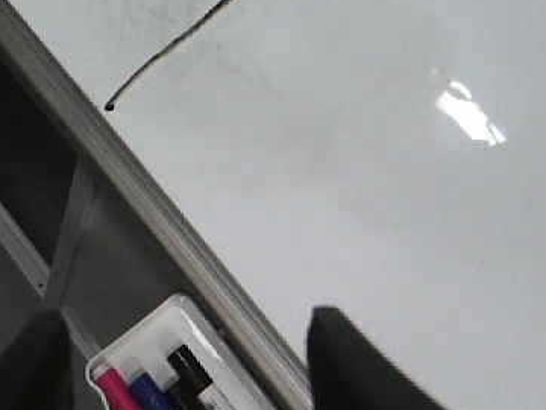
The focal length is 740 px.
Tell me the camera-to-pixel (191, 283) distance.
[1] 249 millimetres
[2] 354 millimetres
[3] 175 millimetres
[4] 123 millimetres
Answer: 2
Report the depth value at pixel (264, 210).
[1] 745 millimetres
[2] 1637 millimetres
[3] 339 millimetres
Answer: 3
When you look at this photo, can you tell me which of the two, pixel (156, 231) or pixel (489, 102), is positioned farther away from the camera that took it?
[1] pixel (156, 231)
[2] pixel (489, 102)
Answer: 1
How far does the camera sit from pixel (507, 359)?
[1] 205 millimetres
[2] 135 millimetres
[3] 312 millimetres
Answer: 3
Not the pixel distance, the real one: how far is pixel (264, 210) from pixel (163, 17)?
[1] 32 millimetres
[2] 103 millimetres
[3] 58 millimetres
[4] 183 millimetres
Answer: 2
